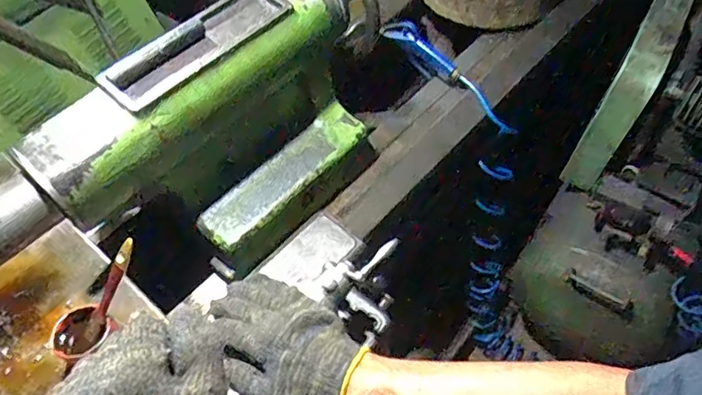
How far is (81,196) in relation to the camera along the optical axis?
1.873 feet

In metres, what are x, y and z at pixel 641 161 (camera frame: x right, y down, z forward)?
(0.598, -0.074, 1.096)

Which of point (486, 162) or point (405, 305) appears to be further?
point (405, 305)

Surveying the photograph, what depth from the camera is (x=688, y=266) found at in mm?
1072

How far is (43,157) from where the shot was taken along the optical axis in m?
0.56

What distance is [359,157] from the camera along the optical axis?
90.6 cm

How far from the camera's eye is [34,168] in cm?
55.2

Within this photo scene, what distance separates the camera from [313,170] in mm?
783

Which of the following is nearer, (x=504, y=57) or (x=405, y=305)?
(x=504, y=57)

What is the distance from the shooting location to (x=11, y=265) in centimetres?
68.5

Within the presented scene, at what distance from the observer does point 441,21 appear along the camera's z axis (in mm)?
1148

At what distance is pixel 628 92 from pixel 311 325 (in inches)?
36.28

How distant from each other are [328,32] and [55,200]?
0.42m

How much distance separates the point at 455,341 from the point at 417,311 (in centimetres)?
16.4

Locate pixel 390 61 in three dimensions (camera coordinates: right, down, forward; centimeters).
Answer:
(7.6, -26.5, 103.7)

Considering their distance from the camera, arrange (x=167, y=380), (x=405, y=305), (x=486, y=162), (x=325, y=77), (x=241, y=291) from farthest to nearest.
(x=405, y=305) > (x=486, y=162) > (x=325, y=77) > (x=241, y=291) > (x=167, y=380)

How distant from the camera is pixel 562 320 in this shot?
1.28 m

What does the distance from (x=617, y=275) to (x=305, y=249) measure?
718mm

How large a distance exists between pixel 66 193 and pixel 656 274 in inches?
42.70

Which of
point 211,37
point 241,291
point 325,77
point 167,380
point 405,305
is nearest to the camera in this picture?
point 167,380

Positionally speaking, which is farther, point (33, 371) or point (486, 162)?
point (486, 162)

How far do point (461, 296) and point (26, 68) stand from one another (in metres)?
1.30

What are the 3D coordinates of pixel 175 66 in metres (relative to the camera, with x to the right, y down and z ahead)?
(-0.214, -0.159, 0.647)
